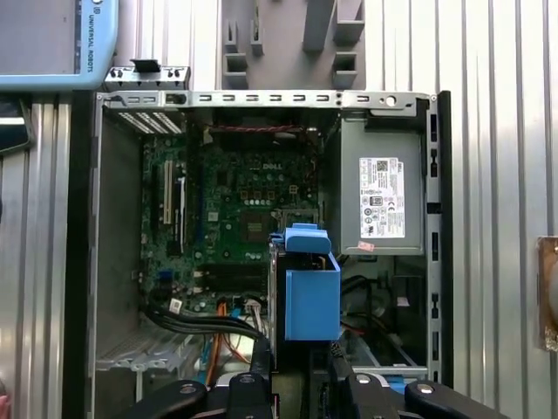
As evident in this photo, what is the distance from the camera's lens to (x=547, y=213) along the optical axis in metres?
0.482

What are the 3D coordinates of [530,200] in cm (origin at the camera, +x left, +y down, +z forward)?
(-35.6, -1.9, 48.3)

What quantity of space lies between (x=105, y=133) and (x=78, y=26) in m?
0.247

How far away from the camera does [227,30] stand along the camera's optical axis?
473 millimetres

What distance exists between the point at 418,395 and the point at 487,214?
46.1 centimetres

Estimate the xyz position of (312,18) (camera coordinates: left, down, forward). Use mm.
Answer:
(-40, -235, 414)

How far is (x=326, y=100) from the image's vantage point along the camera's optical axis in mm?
321

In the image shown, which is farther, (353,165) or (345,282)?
(345,282)

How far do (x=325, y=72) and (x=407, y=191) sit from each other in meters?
0.247

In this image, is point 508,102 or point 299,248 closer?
point 299,248

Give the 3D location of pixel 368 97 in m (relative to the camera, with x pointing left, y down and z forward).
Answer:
(-0.083, -0.108, 0.321)

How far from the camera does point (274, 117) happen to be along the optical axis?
1.103 feet

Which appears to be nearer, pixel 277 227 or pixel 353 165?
pixel 353 165

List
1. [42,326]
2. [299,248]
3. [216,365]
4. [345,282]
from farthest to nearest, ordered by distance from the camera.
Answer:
[42,326] > [345,282] > [216,365] > [299,248]

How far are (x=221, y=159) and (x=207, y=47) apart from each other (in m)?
0.170

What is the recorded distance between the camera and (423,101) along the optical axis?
1.060 ft

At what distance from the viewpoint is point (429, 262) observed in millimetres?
318

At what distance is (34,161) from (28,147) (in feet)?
0.074

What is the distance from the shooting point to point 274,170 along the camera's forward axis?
47.4 cm

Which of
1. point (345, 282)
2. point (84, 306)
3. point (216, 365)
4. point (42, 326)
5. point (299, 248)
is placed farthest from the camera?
point (42, 326)

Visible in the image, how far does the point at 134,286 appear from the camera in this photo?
458 millimetres

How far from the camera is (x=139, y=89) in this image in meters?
0.368

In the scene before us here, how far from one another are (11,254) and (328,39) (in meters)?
0.550
